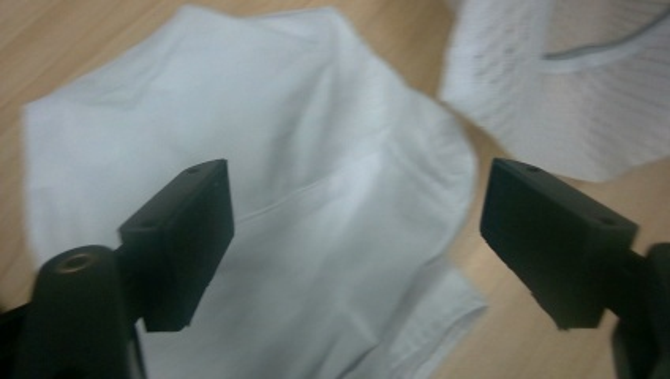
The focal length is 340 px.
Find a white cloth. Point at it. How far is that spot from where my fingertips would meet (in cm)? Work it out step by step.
Where the fingertips would meet: pixel (350, 174), depth ≈ 10.8 cm
White cloth: pixel (338, 300), depth ≈ 17.6 cm
Ahead = object depth − fingertip depth = 17.6 − 10.8 = 6.8 cm
Right of the fingertips ≈ -0.3 cm
Down from the fingertips ≈ 6.2 cm
Distance = √(ahead² + right² + down²) = √(6.8² + (-0.3)² + 6.2²) = 9.2 cm
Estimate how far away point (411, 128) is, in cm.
19.9
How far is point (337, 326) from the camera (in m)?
0.17
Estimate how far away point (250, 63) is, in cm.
21.0
